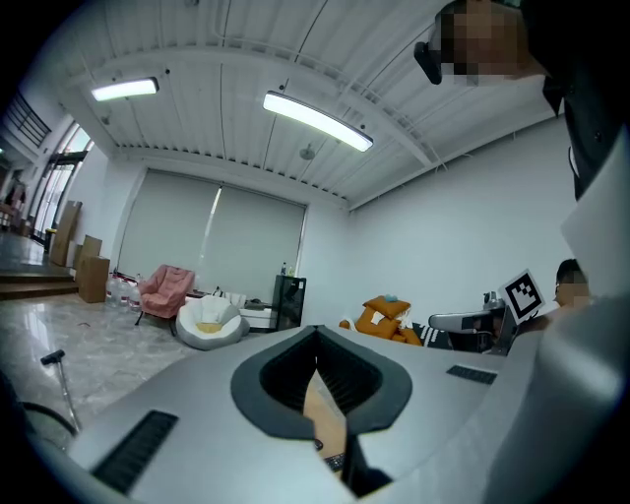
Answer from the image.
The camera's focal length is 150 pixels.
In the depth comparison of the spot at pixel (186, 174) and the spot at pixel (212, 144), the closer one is the spot at pixel (212, 144).
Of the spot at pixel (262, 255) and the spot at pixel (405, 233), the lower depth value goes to the spot at pixel (405, 233).
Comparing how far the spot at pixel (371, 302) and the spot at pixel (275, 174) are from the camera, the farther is the spot at pixel (275, 174).
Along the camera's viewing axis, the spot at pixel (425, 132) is 1.26 m out.
